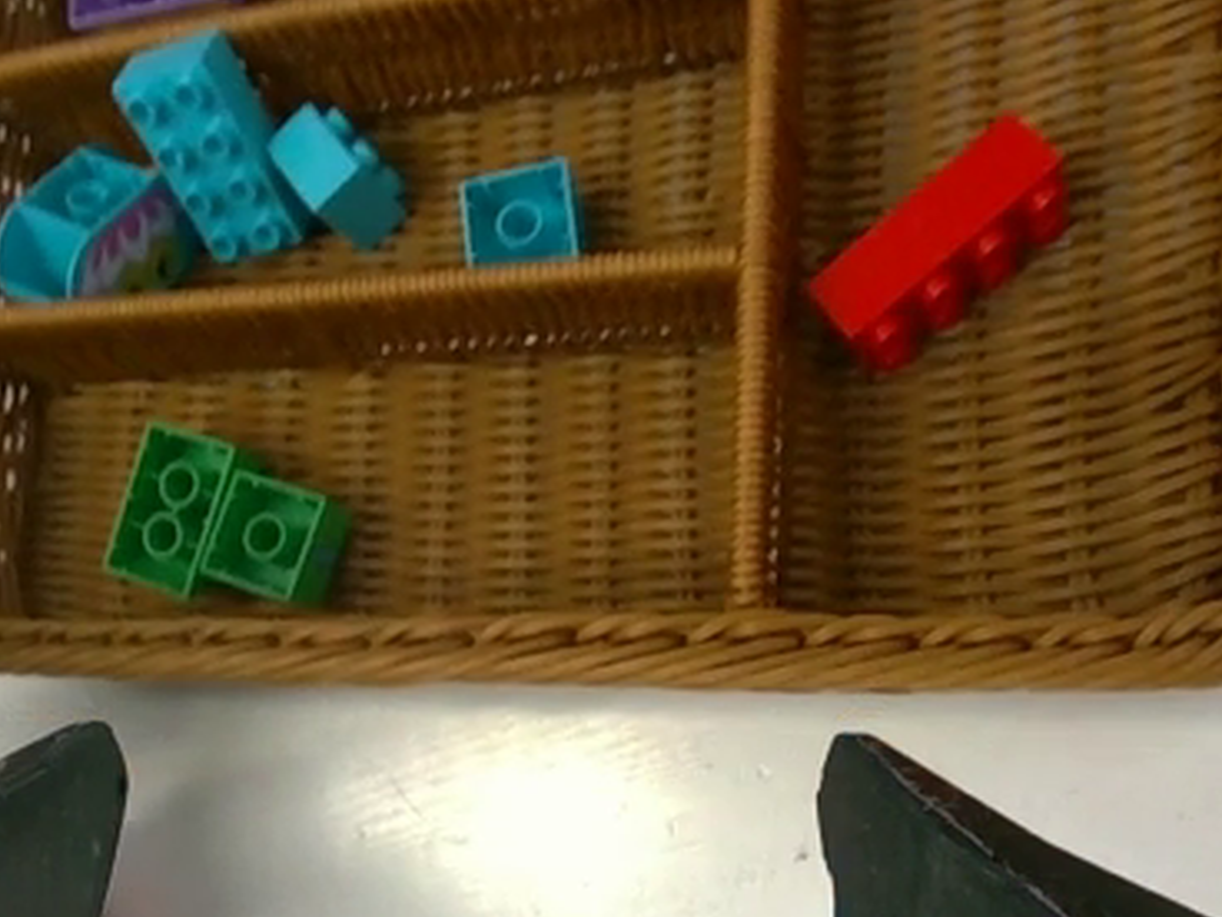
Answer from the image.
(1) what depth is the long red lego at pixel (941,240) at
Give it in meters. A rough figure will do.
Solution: About 0.31 m.
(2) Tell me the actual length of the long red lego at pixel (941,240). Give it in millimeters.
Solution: About 66 mm.
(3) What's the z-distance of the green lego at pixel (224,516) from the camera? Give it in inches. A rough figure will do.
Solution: About 15 in.
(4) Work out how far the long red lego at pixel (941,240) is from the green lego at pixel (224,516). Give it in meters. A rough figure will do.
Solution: About 0.21 m.
